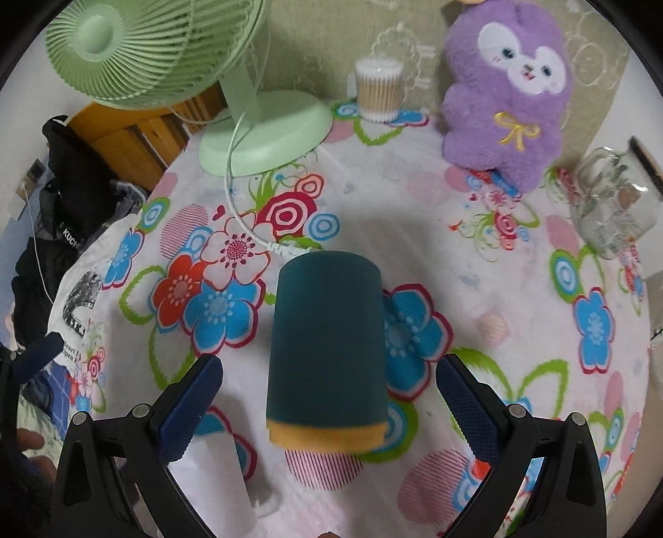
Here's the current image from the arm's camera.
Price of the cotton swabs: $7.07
Q1. Estimate the distance that separates the floral counter at (414, 231) and point (392, 486). Use cm.
A1. About 19.6 centimetres

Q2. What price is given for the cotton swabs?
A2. $7.07

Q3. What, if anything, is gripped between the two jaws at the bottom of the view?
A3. Nothing is gripped; the jaws are open.

Q4. From the viewpoint of this shot, is the floral counter at (414, 231) under 10 centimetres away? Write 1 for yes and 0 for no.
A4. 0

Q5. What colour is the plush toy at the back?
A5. The plush toy is mostly purple.

Q6. Range to point (229, 360)? Use cm.
A6. About 17.4 centimetres

Q7. Depth estimate for point (143, 112), please. Use cm.
A7. About 31.3 centimetres

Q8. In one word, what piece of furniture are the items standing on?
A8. Table

